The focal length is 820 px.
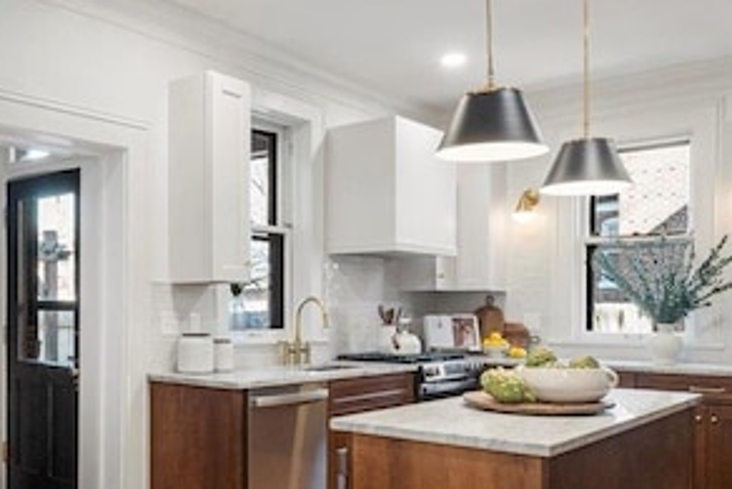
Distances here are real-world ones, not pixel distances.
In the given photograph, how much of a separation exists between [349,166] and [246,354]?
1479 mm

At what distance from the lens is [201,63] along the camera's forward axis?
4675 mm

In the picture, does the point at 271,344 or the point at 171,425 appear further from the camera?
the point at 271,344

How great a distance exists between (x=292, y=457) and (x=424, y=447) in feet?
6.27

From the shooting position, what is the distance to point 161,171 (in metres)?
4.33

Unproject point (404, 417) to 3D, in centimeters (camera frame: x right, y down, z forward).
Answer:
(12, 55, 258)

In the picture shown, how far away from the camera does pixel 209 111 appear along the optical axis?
4249 millimetres

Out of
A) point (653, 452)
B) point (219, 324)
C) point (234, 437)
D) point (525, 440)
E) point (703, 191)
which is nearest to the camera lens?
point (525, 440)

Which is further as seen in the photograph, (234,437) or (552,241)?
(552,241)

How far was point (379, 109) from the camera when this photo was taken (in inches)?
245

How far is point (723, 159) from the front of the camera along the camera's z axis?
5.73 meters

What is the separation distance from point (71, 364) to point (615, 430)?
3064 millimetres

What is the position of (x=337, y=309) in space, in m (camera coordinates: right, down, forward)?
(-0.21, 0.46, 5.61)

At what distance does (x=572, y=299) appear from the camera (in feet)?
20.4

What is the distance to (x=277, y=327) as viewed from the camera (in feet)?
17.1

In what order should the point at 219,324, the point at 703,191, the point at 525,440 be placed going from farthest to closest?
the point at 703,191, the point at 219,324, the point at 525,440

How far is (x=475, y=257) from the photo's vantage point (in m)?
6.30

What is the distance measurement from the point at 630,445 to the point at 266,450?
185 cm

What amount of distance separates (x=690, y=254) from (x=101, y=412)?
395cm

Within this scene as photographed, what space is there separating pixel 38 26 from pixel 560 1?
2679mm

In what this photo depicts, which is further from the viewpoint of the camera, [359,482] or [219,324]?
[219,324]

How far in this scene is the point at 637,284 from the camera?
5.95m

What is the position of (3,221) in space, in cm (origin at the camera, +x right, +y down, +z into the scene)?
(-230, -14, 495)
